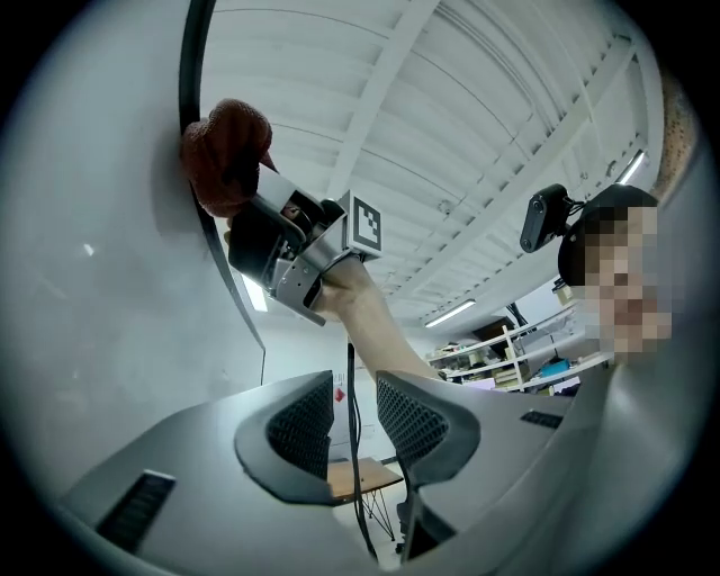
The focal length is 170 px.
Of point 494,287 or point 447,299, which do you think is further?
point 447,299

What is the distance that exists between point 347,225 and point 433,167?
1382mm

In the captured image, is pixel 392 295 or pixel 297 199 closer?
pixel 297 199

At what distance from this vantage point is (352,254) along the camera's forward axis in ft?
0.627

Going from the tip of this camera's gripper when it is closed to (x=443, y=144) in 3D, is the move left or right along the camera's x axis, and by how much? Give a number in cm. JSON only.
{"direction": "right", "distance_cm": 62.3}

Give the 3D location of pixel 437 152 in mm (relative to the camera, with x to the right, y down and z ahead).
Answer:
(594, -953, 986)

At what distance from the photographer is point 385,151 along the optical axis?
1.003 meters

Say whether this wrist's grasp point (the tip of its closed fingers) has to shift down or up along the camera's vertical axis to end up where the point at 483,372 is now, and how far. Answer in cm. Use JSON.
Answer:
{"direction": "down", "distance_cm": 155.0}

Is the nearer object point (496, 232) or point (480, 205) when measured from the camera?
point (480, 205)

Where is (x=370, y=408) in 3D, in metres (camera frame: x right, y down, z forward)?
(0.256, 2.110, 2.458)

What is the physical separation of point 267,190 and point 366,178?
4.200 ft

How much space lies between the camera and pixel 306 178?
1.140 m

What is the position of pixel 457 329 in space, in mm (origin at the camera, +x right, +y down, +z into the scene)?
(2843, 1286, 4246)

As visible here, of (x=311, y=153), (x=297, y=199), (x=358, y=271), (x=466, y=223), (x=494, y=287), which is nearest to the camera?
(x=297, y=199)

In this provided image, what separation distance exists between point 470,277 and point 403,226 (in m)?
1.777

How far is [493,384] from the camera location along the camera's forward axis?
5.867 ft

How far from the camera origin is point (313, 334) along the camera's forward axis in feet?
9.780

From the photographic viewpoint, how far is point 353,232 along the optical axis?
0.571ft

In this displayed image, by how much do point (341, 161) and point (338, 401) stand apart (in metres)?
2.637

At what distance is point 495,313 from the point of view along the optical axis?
346.4 cm

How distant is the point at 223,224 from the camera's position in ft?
4.567

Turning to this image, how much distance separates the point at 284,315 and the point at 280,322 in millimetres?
146

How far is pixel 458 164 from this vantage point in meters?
1.052

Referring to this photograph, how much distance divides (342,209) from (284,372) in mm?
2935

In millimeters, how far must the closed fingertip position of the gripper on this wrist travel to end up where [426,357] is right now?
4162

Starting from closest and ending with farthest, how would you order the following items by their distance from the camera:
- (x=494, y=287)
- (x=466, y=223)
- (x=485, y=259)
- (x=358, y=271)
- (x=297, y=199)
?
1. (x=297, y=199)
2. (x=358, y=271)
3. (x=466, y=223)
4. (x=485, y=259)
5. (x=494, y=287)

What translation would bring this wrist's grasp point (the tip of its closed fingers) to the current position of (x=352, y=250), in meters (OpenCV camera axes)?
(-0.011, -0.089, 0.072)
